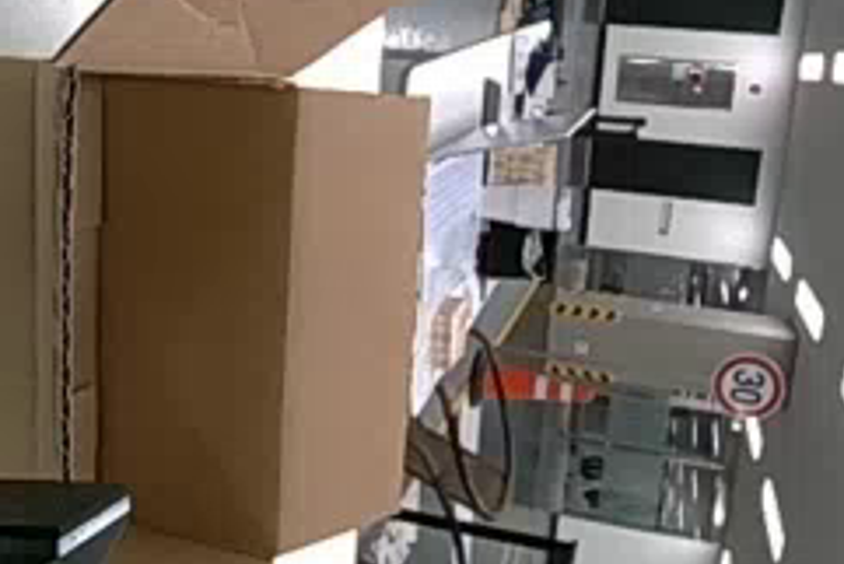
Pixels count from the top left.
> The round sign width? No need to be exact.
0.5 metres
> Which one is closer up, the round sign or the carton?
the carton
